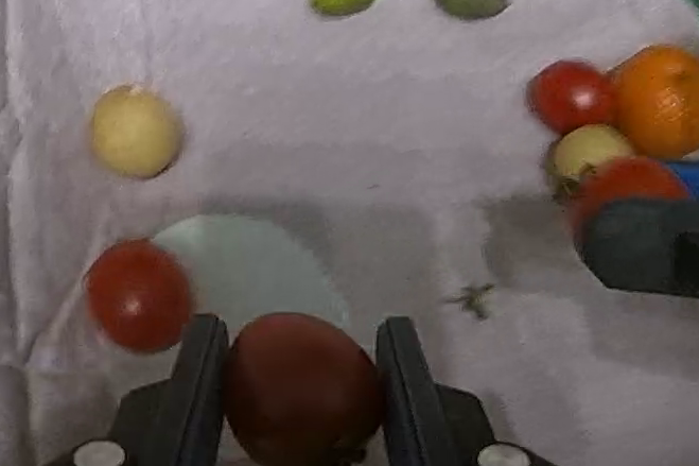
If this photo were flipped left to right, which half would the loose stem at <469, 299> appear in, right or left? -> left
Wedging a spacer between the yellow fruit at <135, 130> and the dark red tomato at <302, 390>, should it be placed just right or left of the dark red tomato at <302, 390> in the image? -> left
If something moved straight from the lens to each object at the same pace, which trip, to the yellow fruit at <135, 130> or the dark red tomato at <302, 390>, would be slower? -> the yellow fruit
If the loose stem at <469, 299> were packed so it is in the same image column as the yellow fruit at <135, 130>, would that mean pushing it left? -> yes
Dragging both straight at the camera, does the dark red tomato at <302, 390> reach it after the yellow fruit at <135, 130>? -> no
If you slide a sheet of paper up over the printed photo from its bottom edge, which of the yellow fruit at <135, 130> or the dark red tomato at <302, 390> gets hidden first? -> the dark red tomato
